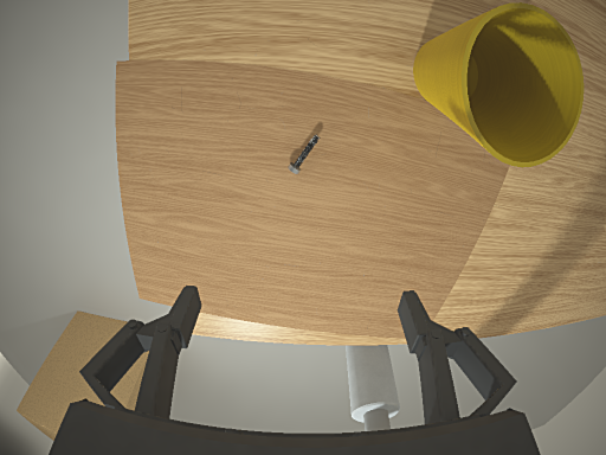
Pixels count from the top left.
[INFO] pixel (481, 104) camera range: 7.8 inches
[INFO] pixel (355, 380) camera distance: 19.6 inches
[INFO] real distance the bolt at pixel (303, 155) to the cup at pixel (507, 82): 7.0 inches
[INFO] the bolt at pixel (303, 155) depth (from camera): 9.6 inches
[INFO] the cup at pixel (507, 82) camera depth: 6.7 inches
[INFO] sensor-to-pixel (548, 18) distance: 3.5 inches
